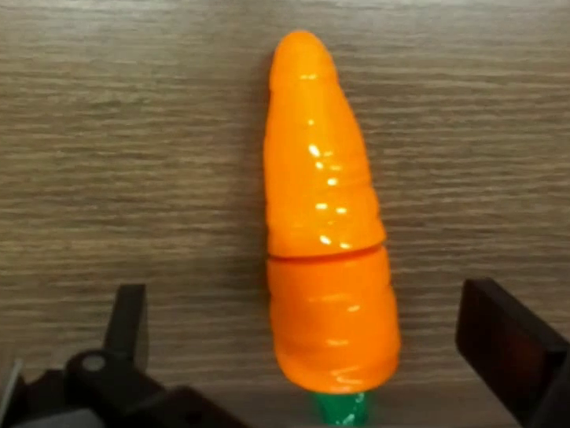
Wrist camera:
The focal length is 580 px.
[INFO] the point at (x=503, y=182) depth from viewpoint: 20 centimetres.
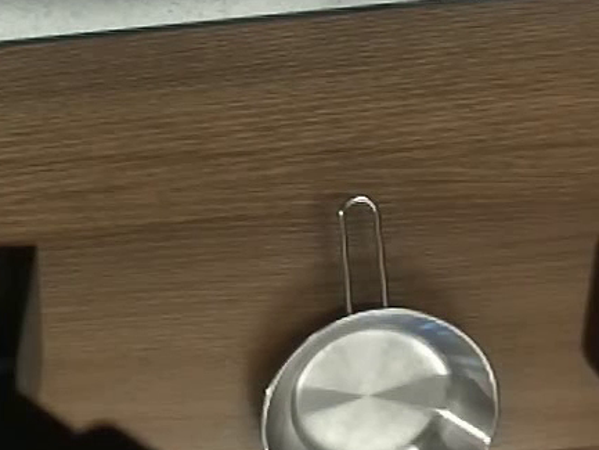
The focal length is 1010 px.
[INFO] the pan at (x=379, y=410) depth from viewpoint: 64 centimetres.
